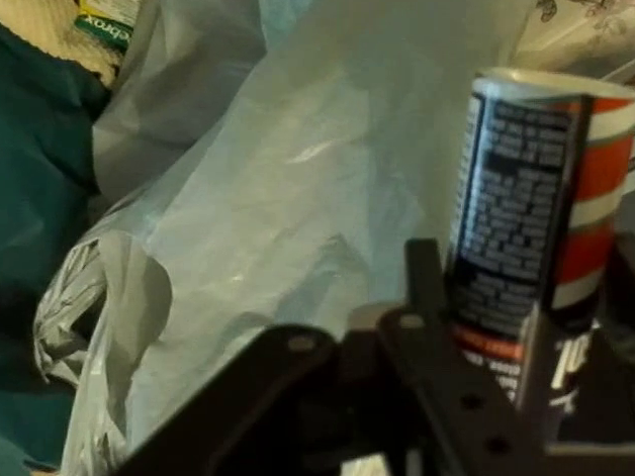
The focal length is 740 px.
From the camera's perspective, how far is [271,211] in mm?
290

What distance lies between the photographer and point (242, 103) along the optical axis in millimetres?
290

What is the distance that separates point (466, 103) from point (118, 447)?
194 millimetres

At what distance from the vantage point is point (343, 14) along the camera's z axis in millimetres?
289

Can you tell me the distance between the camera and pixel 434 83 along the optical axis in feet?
0.938

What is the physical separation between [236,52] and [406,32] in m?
0.141

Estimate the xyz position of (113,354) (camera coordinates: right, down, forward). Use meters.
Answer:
(-0.082, 0.047, 0.316)

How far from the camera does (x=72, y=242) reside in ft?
1.616

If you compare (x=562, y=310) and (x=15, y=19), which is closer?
(x=562, y=310)

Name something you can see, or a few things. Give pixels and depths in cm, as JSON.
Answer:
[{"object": "small bottle", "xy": [517, 178], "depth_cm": 13.9}]

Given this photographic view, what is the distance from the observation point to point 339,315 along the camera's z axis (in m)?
0.285

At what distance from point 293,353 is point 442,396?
0.028 m

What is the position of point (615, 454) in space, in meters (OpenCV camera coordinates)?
(0.038, 0.028, 0.094)

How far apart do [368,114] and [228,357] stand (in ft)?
0.352

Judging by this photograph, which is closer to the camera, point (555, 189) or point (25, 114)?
point (555, 189)

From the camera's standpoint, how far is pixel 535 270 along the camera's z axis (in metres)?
0.143

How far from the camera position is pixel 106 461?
0.318 m

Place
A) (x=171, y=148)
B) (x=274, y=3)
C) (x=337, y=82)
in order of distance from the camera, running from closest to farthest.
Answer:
(x=337, y=82)
(x=274, y=3)
(x=171, y=148)
